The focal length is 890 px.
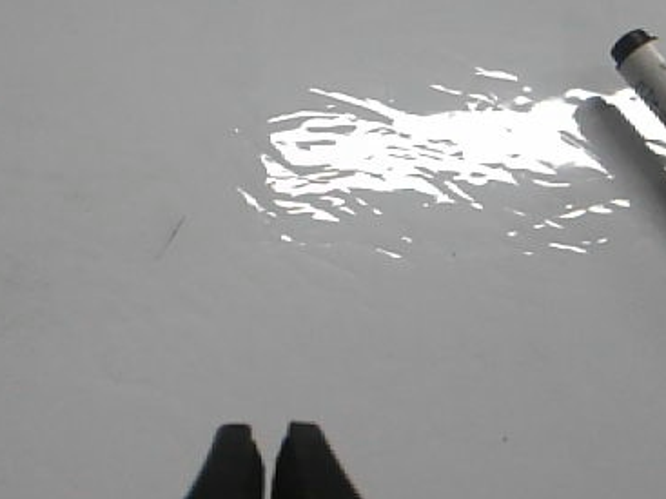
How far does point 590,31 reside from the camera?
33.6 centimetres

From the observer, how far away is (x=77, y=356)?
271 millimetres

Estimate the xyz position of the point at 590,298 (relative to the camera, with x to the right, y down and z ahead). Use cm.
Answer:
(8.2, 1.5, 29.3)

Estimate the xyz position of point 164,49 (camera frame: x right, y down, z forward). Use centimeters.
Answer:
(-6.1, -7.2, 31.9)

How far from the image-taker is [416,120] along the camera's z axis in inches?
12.42

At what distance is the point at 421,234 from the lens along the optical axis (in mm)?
298

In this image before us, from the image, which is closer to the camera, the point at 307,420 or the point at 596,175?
the point at 307,420

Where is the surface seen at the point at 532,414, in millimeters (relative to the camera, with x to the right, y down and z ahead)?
(60, 50, 276)

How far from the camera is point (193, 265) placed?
0.941 feet

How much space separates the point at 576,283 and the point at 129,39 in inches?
6.95

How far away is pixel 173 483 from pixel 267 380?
0.041 metres

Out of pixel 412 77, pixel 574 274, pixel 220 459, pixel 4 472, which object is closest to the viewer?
pixel 220 459

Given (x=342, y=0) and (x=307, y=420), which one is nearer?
(x=307, y=420)

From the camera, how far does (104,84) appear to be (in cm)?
31.1

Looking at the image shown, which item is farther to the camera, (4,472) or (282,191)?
(282,191)

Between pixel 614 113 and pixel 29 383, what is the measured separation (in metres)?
0.217

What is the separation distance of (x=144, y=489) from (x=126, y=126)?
123 millimetres

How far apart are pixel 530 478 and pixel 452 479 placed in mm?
23

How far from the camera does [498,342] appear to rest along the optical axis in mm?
284

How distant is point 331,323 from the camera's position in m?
0.283

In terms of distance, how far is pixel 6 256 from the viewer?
0.282 meters

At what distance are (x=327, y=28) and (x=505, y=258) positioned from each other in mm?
107

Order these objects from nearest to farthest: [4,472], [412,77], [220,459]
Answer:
[220,459] < [4,472] < [412,77]
